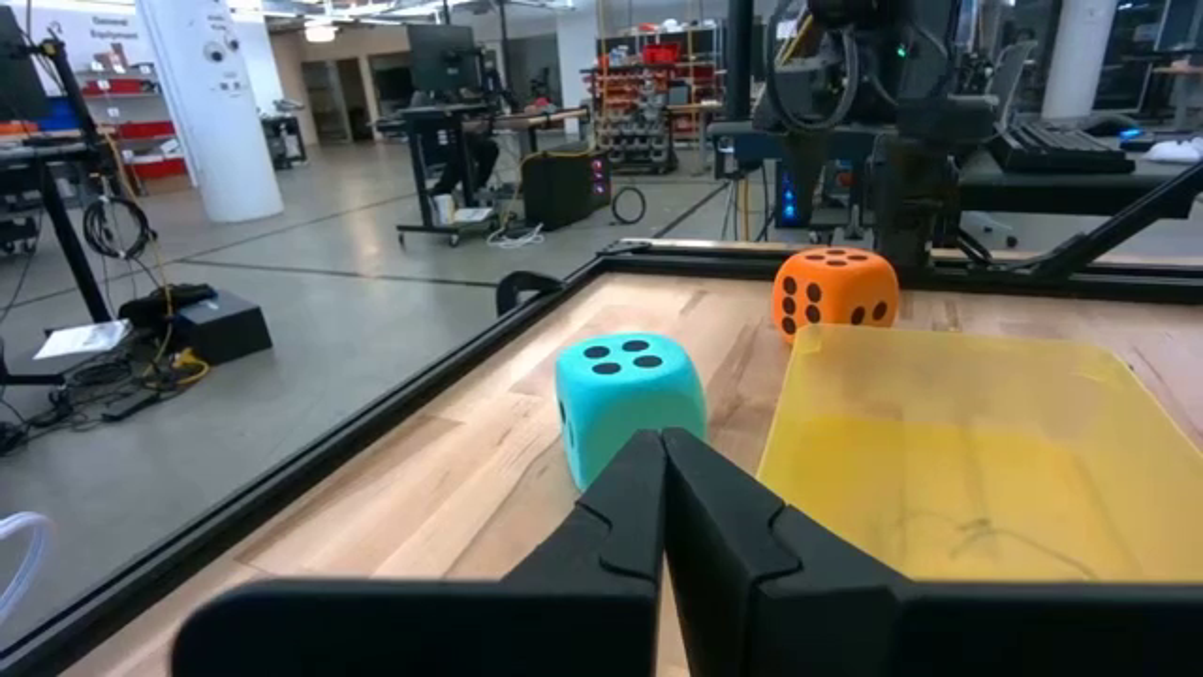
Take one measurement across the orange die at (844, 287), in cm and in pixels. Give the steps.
Physical size ≈ 10.5 cm
Endpoints: (773, 299), (896, 280)
Size in pixels = sqrt((896 - 773)^2 + (299 - 280)^2) = 124 px
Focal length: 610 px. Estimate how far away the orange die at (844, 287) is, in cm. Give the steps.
Distance = focal length * physical size / size in pixels = 610 * 10.5 / 124 = 51.7 cm
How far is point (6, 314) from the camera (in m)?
3.510
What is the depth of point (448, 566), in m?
0.332
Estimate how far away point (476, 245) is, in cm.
467.2
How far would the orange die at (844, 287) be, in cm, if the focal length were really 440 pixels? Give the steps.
Distance = focal length * physical size / size in pixels = 440 * 10.5 / 124 = 37.3 cm
